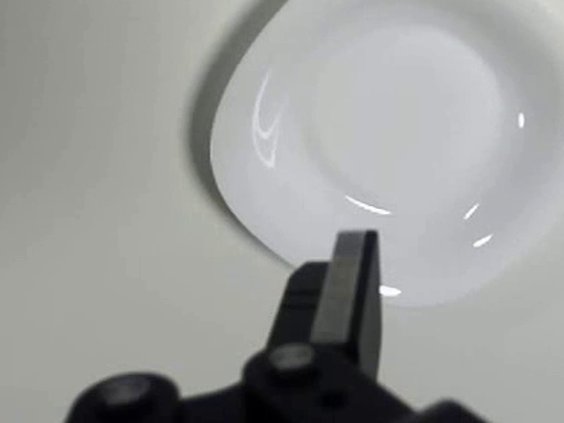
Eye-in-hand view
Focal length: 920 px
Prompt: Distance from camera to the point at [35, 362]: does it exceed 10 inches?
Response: Yes

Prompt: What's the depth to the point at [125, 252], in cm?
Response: About 59.8 centimetres

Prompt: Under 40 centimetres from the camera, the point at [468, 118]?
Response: No

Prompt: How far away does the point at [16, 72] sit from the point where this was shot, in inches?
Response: About 21.4 inches

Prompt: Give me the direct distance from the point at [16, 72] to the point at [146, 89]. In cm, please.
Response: About 7.0 centimetres

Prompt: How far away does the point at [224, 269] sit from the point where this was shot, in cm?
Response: About 60.4 centimetres

